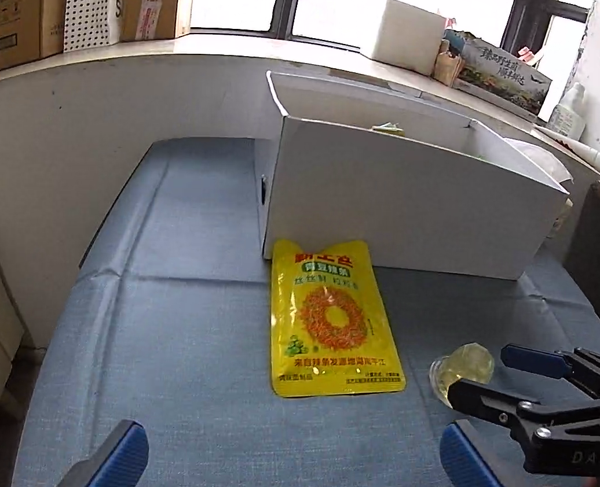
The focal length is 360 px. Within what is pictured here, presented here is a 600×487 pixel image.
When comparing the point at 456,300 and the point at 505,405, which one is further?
the point at 456,300

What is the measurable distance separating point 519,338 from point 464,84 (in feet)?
2.348

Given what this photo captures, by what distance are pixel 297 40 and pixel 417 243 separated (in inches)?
33.13

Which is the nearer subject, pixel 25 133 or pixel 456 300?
pixel 456 300

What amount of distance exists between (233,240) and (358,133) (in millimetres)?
140

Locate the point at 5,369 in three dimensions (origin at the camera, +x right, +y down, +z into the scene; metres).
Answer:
(-0.652, 0.233, 0.547)

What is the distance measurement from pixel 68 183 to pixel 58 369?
16.93 inches

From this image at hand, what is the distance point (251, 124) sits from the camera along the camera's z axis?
19.58 inches

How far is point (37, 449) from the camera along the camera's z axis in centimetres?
13.1

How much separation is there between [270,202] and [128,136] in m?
0.342

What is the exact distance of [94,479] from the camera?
0.207ft

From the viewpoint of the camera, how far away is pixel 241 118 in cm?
49.0

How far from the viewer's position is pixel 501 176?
263 millimetres

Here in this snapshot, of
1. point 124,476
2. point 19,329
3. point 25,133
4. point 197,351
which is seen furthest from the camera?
point 19,329

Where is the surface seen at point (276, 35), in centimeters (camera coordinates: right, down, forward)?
(-6.2, -59.8, 88.4)

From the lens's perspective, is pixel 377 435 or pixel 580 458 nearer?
pixel 580 458

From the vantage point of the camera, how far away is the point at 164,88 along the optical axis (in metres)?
0.442

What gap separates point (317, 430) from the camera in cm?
17.8

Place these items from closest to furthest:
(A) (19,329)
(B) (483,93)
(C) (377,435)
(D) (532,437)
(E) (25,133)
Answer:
(D) (532,437), (C) (377,435), (E) (25,133), (A) (19,329), (B) (483,93)

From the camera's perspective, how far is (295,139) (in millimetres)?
232

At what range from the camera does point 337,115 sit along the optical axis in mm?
424

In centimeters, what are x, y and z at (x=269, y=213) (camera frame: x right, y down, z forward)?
(-2.2, -2.3, 26.5)

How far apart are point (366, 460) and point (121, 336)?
0.559 ft
